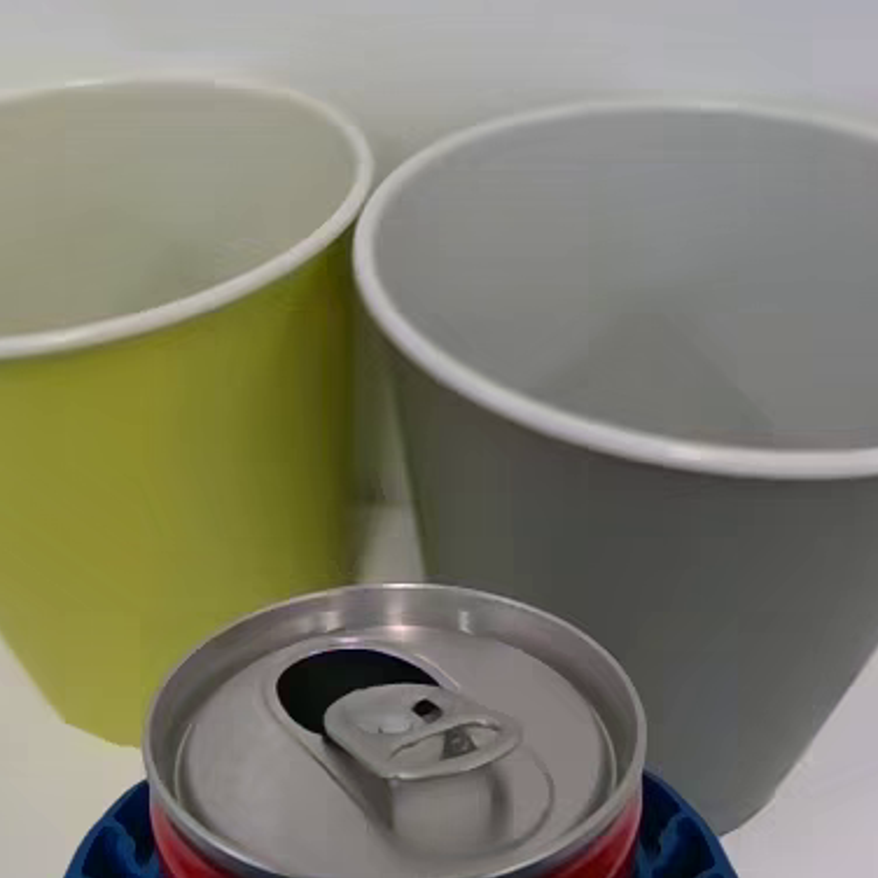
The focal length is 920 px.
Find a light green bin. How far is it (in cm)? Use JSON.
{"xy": [64, 391], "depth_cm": 24.8}
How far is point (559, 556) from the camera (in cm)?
23.8
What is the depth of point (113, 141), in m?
0.38
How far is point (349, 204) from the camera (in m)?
0.29
